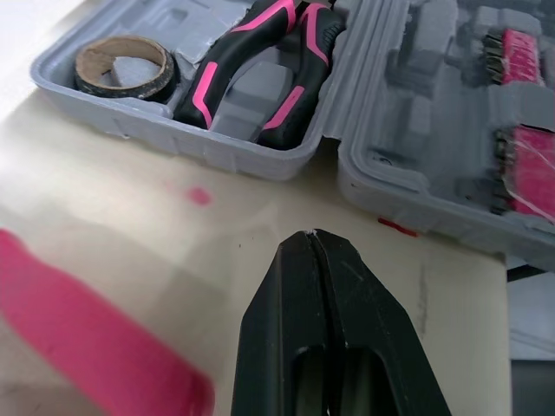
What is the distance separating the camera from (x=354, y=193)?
0.403 ft

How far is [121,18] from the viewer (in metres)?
0.165

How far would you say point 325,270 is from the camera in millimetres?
72

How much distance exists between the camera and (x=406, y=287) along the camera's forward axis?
11.9 cm

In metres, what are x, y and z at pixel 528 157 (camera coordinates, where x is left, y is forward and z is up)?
(-0.099, 0.134, 0.021)

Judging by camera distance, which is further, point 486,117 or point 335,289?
point 486,117

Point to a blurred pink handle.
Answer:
(95,338)

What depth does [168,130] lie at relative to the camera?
4.99 inches

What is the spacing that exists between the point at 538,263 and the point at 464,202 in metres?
0.032

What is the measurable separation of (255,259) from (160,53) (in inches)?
4.05

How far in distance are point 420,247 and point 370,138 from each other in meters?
0.046

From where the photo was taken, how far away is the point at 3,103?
5.69 inches

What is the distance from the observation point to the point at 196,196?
129 millimetres

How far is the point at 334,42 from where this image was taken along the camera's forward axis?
164mm

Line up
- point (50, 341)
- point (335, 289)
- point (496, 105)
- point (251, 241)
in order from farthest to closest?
point (496, 105) → point (251, 241) → point (50, 341) → point (335, 289)

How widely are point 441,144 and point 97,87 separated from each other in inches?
5.70

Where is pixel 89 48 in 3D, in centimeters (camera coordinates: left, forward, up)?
(8.3, 14.8, 7.1)

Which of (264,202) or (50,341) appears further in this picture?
(264,202)
